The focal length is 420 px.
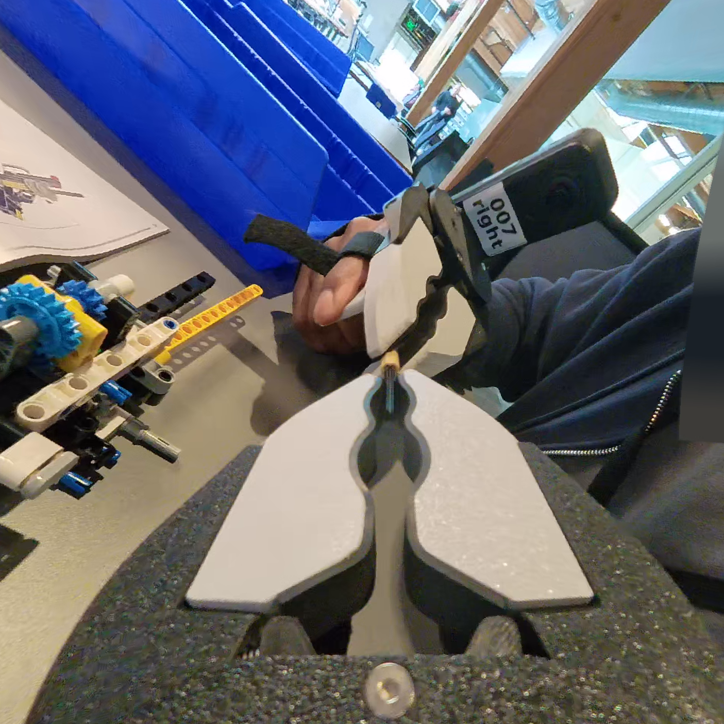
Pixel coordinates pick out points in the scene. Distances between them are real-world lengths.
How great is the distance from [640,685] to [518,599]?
0.057ft

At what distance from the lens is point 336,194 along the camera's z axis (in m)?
0.486

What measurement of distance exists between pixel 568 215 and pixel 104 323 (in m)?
0.229

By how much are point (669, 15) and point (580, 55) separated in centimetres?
380.7

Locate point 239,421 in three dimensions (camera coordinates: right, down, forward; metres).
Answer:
(-0.063, 0.032, 0.220)

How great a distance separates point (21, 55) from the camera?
339mm

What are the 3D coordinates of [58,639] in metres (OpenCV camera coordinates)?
(-0.088, 0.081, 0.120)

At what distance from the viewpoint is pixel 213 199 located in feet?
1.084

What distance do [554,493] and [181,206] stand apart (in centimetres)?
33.7

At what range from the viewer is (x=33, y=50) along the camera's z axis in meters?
0.348

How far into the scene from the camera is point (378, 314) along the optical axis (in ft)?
0.557

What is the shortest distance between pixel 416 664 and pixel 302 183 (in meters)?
0.291

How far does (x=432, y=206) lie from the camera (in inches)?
9.13

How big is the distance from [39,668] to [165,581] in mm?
90

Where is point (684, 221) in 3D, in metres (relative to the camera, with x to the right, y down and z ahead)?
(3.490, -1.493, 4.407)

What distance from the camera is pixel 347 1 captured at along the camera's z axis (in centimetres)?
533.9

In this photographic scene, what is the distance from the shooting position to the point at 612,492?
10.37 inches

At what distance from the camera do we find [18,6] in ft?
1.110
